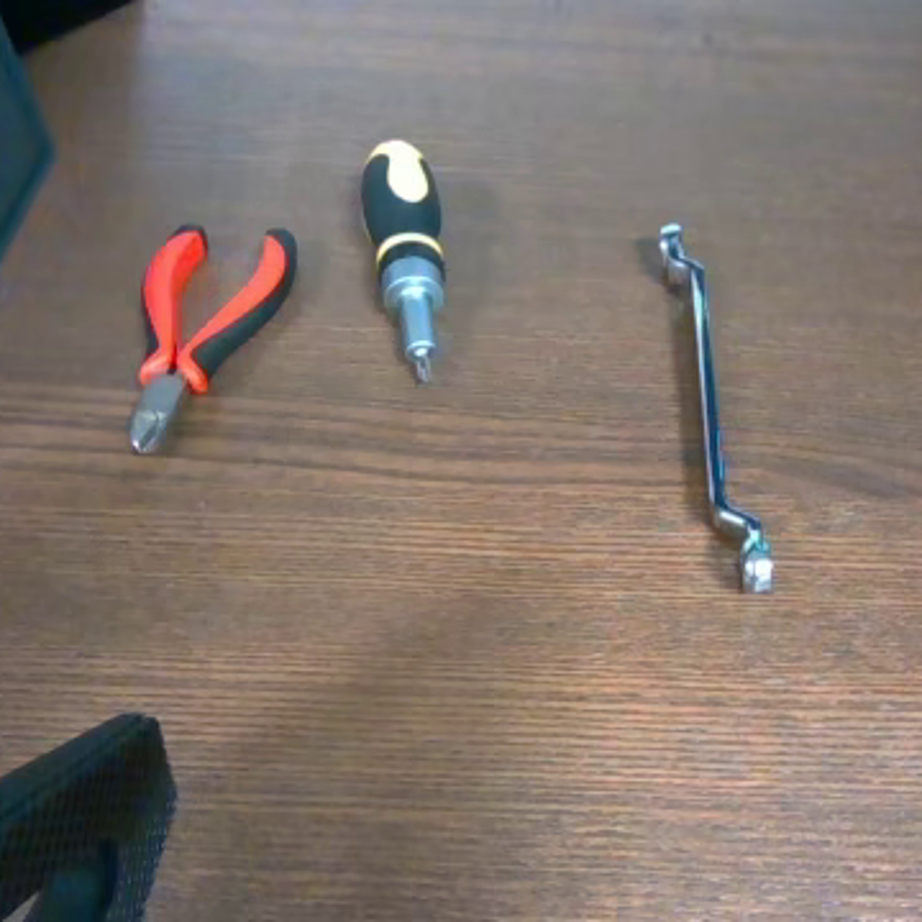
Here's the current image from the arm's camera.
How far are the fingers' ends from the orange-handled pliers at <180, 370>, in cm?
23.1 centimetres
